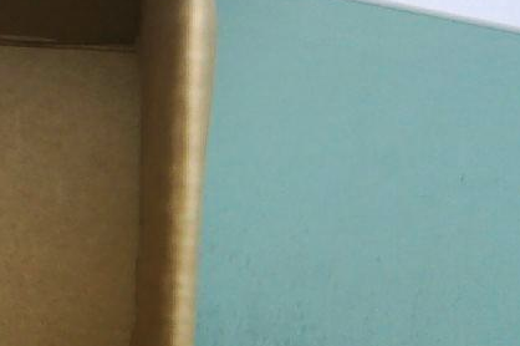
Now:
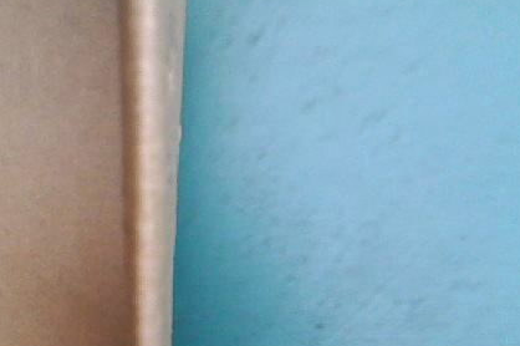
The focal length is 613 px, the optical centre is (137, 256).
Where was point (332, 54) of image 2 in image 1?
[228, 229]
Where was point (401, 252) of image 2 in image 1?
[289, 323]
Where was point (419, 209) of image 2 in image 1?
[292, 299]
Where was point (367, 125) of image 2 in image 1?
[254, 260]
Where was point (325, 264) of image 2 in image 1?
[252, 337]
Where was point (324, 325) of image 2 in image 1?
out of view
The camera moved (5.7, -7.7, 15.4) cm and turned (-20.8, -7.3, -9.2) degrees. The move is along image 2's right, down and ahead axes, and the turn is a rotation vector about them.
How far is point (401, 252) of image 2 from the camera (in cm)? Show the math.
In image 1: (289, 323)
Lens distortion: small
Without the rotation = (289, 323) rotated by (20.8, 7.3, 9.2) degrees = (384, 128)
Disparity in y = 128 − 252 = -124 px
Pixels from centre = 128 − 256 = -128 px
Depth = (focal length × move down − pixels from centre × move ahead) ÷ disparity = (613 × (-7.7) − (-128) × 15.4) ÷ (-124) = (-4720.1 − (-1971.2)) ÷ (-124) = -2748.9 ÷ (-124) = 22.2 cm
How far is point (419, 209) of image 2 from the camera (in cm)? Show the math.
In image 1: (292, 299)
Lens distortion: small
Without the rotation = (292, 299) rotated by (20.8, 7.3, 9.2) degrees = (395, 102)
Disparity in y = 102 − 209 = -107 px
Pixels from centre = 102 − 256 = -154 px
Depth = (focal length × move down − pixels from centre × move ahead) ÷ disparity = (613 × (-7.7) − (-154) × 15.4) ÷ (-107) = (-4720.1 − (-2371.6)) ÷ (-107) = -2348.5 ÷ (-107) = 21.9 cm
